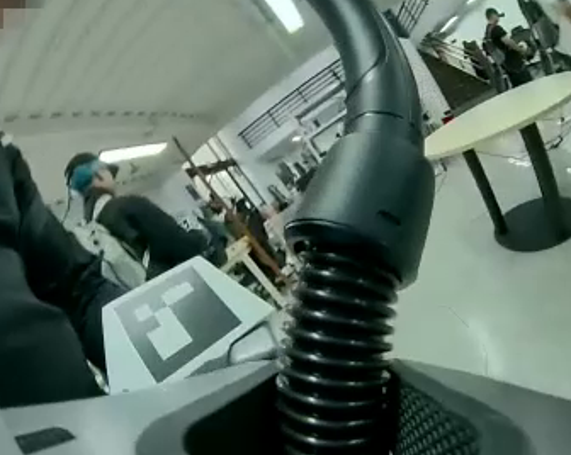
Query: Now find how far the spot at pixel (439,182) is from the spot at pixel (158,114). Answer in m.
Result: My estimate is 3.802 metres.
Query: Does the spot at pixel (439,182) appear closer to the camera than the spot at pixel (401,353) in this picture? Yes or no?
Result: No
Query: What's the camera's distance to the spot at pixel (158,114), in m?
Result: Roughly 3.377 metres.
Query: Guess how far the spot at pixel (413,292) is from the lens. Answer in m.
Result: Somewhere near 1.466 metres.
